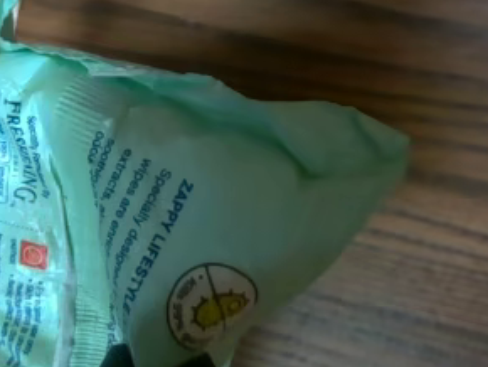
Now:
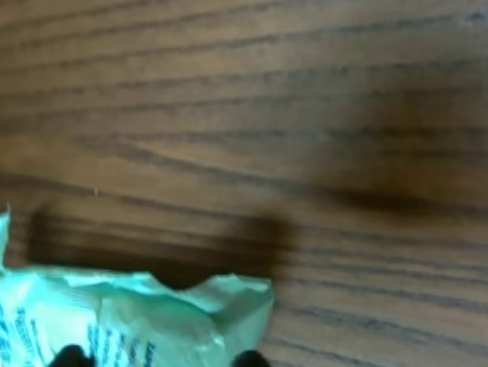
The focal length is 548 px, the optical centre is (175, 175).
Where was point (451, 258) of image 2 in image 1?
out of view
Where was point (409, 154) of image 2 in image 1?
out of view
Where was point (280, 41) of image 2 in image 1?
out of view
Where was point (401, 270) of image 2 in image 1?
out of view
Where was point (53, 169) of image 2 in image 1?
out of view
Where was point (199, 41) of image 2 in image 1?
out of view
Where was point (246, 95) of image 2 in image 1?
out of view
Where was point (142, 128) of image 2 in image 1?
out of view
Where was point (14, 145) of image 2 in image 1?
out of view
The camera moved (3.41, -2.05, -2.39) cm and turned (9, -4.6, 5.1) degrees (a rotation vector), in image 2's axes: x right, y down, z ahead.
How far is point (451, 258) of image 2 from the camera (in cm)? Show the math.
Same point in image 1: out of view, so can't triangulate
Estimated depth ~ 12.0 cm
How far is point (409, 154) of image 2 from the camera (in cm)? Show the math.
Same point in image 1: out of view, so can't triangulate
Estimated depth ~ 12.1 cm
